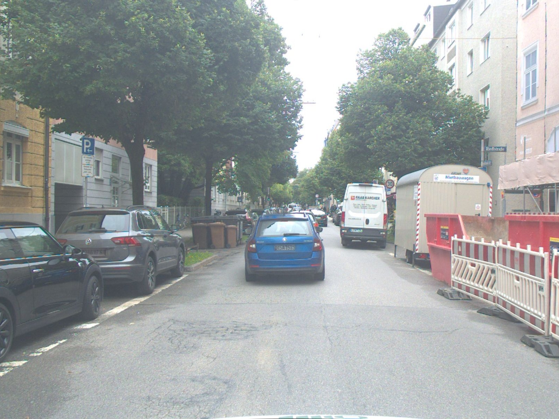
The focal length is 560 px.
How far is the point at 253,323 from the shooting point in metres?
7.77

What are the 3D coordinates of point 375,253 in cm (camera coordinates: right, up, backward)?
(361, -158, -2118)

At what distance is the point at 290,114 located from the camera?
1091 inches

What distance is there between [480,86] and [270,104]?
46.5 ft

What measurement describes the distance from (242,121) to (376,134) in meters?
7.51

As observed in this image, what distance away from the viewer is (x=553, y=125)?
1967 centimetres

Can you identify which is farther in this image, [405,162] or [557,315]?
[405,162]

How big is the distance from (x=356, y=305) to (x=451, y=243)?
3.98 meters

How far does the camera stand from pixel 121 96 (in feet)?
47.7

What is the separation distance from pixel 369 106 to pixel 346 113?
291cm

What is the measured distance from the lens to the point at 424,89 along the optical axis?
2925 cm

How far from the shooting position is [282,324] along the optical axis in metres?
7.75

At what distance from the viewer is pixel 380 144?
93.6 ft

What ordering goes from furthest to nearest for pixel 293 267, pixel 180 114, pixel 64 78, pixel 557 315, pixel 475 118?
pixel 475 118 > pixel 180 114 > pixel 64 78 > pixel 293 267 > pixel 557 315

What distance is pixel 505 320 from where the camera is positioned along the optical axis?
8.21 metres

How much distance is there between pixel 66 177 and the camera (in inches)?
870

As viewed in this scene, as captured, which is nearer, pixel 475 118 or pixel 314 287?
pixel 314 287

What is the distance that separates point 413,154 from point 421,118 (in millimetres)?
2272

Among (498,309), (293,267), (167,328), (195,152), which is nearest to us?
(167,328)

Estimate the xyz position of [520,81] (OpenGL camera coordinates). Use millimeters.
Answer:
(9826, 4987, -22781)

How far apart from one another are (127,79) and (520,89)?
1659cm

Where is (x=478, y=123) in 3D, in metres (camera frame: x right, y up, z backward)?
(10.58, 4.39, -29.69)

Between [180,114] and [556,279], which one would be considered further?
[180,114]
